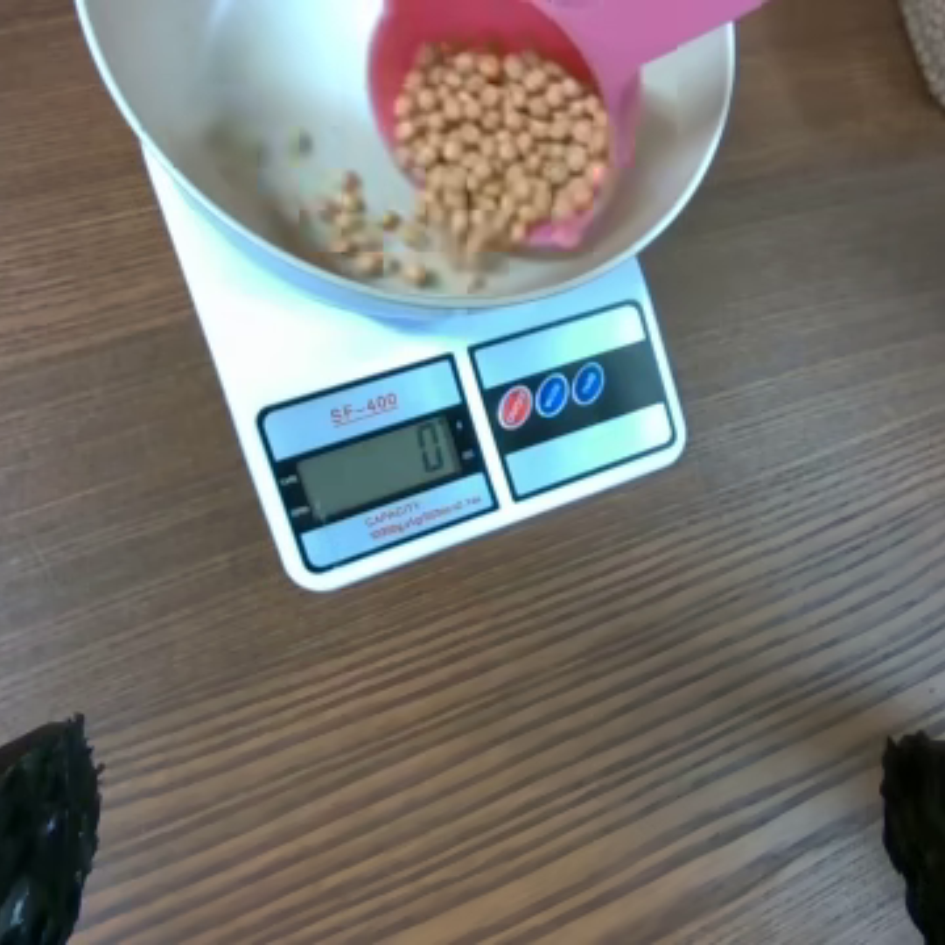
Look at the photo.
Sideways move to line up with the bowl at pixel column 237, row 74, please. left 3.3 inches
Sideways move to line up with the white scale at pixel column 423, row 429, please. left 1.2 inches
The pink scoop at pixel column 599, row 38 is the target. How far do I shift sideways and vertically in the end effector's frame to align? right 1.1 inches; up 3.1 inches
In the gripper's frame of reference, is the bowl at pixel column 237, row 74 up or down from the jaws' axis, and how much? up 2.7 inches
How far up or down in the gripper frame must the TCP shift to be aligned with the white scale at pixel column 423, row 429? down 1.6 inches
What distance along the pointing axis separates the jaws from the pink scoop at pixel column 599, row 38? 8.9 inches
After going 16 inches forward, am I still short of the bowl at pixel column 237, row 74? no
